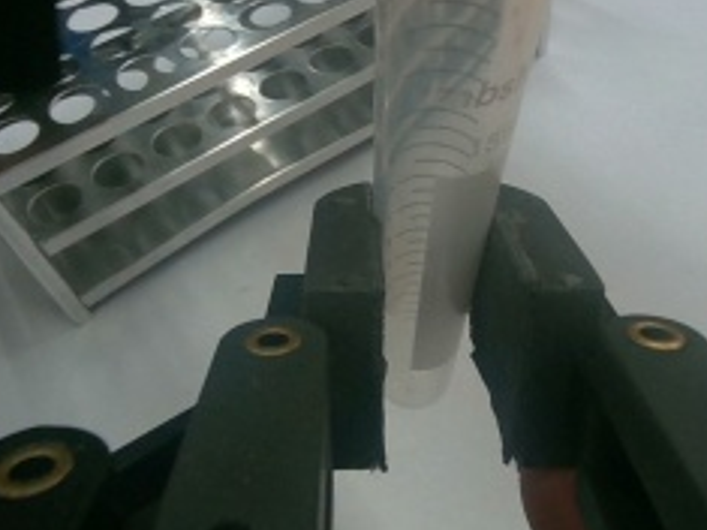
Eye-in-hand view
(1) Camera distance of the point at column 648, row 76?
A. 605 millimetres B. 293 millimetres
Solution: B.
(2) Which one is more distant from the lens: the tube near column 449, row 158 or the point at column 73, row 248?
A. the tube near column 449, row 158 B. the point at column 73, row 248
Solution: B.
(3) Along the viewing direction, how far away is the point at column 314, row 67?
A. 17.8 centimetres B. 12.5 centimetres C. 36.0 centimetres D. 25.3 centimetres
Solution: D.
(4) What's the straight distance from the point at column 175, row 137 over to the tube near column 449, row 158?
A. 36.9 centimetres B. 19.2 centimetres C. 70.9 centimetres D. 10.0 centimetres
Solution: B.
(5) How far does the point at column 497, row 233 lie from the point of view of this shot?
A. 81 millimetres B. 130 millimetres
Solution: A.
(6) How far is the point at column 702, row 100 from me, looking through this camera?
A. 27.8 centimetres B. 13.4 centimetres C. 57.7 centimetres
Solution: A.
